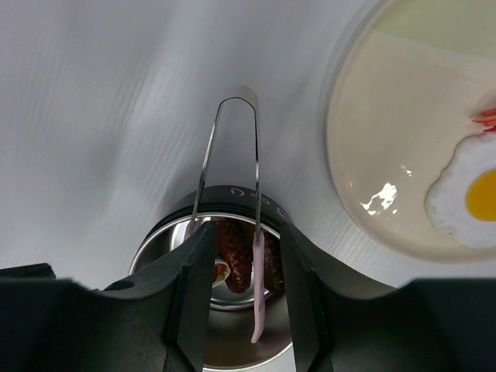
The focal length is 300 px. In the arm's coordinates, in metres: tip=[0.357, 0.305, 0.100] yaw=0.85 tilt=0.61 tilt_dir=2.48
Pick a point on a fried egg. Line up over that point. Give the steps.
Fried egg: at (473, 194)
Going straight down, the gripper lands at: (250, 206)
Error right in the image ~ 0.158 m
Error up in the image ~ -0.002 m
Image right, in the arm's axes = (cos(yaw), sin(yaw)) = (cos(0.85), sin(0.85)) = (0.660, 0.751)
Image up, in the arm's axes = (-sin(yaw), cos(yaw)) = (-0.751, 0.660)
Move = error right * image right + error up * image up = 0.158 * (0.660, 0.751) + (-0.002) * (-0.751, 0.660) = (0.106, 0.117) m
New position = tip + move = (0.357, 0.305) + (0.106, 0.117) = (0.463, 0.422) m
Length of the move = sqrt(0.106**2 + 0.117**2) = 0.158 m
Already lined up (within 0.02 m)? 0.158 >= 0.02, so no
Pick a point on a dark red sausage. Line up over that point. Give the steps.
Dark red sausage: at (236, 256)
Going straight down, the gripper lands at: (250, 206)
Error right in the image ~ -0.011 m
Error up in the image ~ -0.046 m
Image right, in the arm's axes = (cos(yaw), sin(yaw)) = (cos(0.85), sin(0.85)) = (0.660, 0.751)
Image up, in the arm's axes = (-sin(yaw), cos(yaw)) = (-0.751, 0.660)
Move = error right * image right + error up * image up = -0.011 * (0.660, 0.751) + (-0.046) * (-0.751, 0.660) = (0.027, -0.039) m
New position = tip + move = (0.357, 0.305) + (0.027, -0.039) = (0.384, 0.266) m
Length of the move = sqrt(0.027**2 + (-0.039)**2) = 0.047 m
Already lined up (within 0.02 m)? 0.047 >= 0.02, so no
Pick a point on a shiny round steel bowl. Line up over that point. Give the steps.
Shiny round steel bowl: at (232, 191)
Going straight down, the gripper lands at: (250, 206)
Error right in the image ~ -0.013 m
Error up in the image ~ 0.002 m
Image right, in the arm's axes = (cos(yaw), sin(yaw)) = (cos(0.85), sin(0.85)) = (0.660, 0.751)
Image up, in the arm's axes = (-sin(yaw), cos(yaw)) = (-0.751, 0.660)
Move = error right * image right + error up * image up = -0.013 * (0.660, 0.751) + 0.002 * (-0.751, 0.660) = (-0.010, -0.008) m
New position = tip + move = (0.357, 0.305) + (-0.010, -0.008) = (0.347, 0.297) m
Length of the move = sqrt((-0.010)**2 + (-0.008)**2) = 0.013 m
Already lined up (within 0.02 m)? 0.013 < 0.02, so yes
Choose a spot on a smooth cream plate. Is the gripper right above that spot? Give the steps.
Smooth cream plate: at (372, 139)
Going straight down, the gripper lands at: (250, 206)
Error right in the image ~ 0.084 m
Error up in the image ~ 0.035 m
Image right, in the arm's axes = (cos(yaw), sin(yaw)) = (cos(0.85), sin(0.85)) = (0.660, 0.751)
Image up, in the arm's axes = (-sin(yaw), cos(yaw)) = (-0.751, 0.660)
Move = error right * image right + error up * image up = 0.084 * (0.660, 0.751) + 0.035 * (-0.751, 0.660) = (0.029, 0.086) m
New position = tip + move = (0.357, 0.305) + (0.029, 0.086) = (0.386, 0.391) m
Length of the move = sqrt(0.029**2 + 0.086**2) = 0.091 m
Lined up (within 0.02 m)? 0.091 >= 0.02, so no
